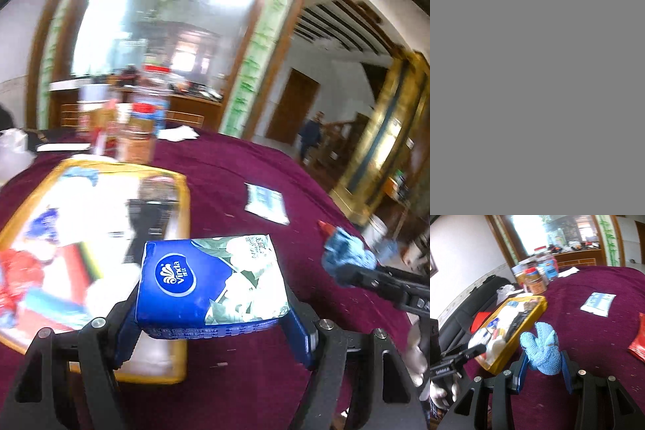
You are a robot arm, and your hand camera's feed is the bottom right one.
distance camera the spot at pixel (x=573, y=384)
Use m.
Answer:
0.061 m or so.
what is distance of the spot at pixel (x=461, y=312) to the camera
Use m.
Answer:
About 1.013 m.
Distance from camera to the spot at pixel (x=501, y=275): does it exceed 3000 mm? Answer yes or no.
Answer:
No.
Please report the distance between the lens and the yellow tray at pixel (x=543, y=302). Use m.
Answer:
About 0.360 m from the camera.
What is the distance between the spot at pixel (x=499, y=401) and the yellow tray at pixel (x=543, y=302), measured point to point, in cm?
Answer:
Best guess: 34.1 cm.
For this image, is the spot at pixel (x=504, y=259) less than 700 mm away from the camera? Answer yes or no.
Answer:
No.
